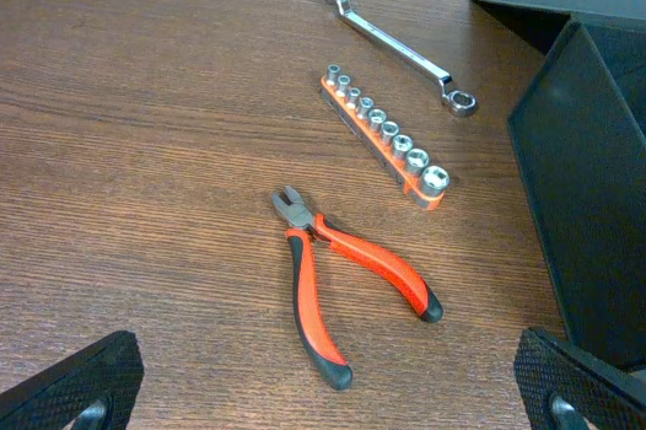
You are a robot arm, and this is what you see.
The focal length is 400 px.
Input: Which half of the photo, right or left, would you crop off to keep the socket strip? Return JSON.
Output: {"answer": "left"}
Input: If this photo were cut into a left photo and a right photo, which one, left or right, would the socket strip mostly be missing from? Return JSON.
Output: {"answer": "left"}
